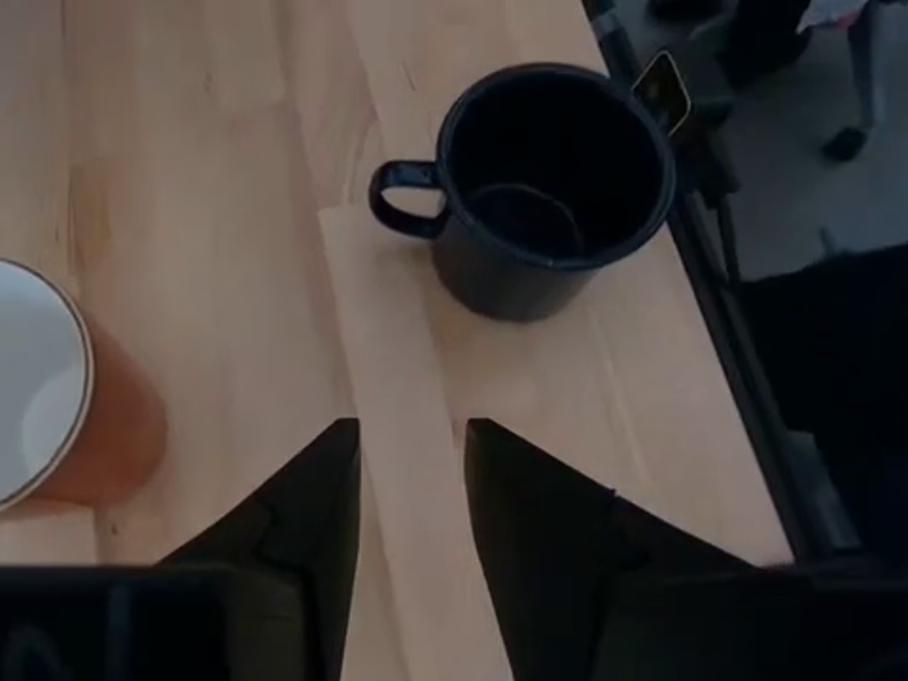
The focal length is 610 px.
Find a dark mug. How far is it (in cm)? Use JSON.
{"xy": [553, 171], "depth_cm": 33.3}
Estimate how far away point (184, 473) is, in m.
0.307
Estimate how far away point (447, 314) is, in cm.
33.4
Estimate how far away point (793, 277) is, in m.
0.339
